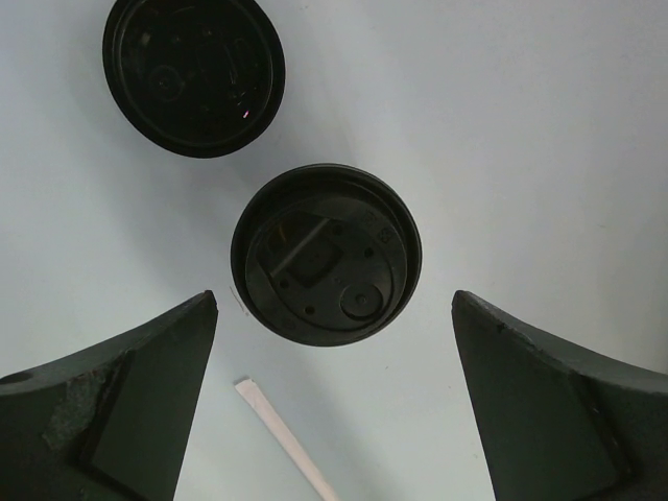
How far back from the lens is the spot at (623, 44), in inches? 9.7 inches.
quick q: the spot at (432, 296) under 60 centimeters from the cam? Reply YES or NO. YES.
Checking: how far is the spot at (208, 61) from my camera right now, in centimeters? 22.2 centimeters.
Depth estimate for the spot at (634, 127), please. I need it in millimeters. 264 millimeters.
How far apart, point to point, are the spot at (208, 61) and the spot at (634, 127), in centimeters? 26.9 centimeters.
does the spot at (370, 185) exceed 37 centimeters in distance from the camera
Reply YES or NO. NO.
